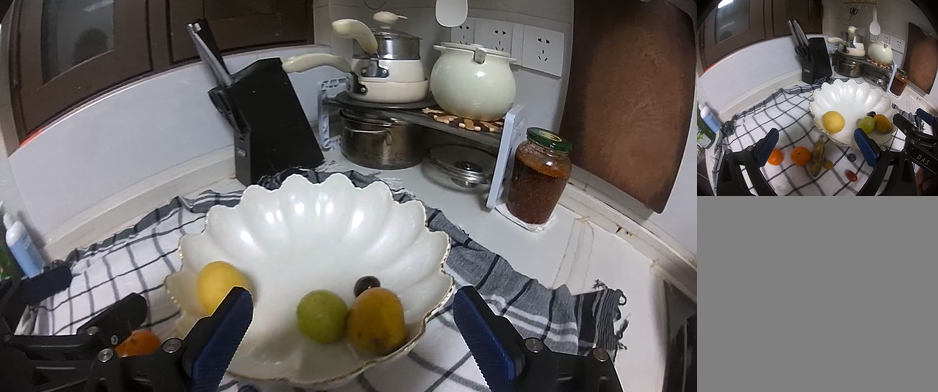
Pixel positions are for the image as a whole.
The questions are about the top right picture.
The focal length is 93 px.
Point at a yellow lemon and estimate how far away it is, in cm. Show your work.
Location: (833, 121)
Endpoints: (826, 112), (840, 131)
Span in the image = √((840 - 826)² + (131 - 112)²) = 24 px
Physical span ≈ 6.0 cm
Depth = focal length × physical span / span in the image = 93 × 6.0 / 24 = 23.2 cm
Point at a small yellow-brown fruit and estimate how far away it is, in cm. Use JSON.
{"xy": [828, 164], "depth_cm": 17.1}
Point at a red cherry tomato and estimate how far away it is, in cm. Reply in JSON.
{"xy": [851, 175], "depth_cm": 14.7}
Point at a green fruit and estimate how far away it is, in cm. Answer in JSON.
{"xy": [866, 124], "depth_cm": 21.9}
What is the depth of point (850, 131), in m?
0.25
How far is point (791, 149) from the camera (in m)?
0.22
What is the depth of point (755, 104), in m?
0.35
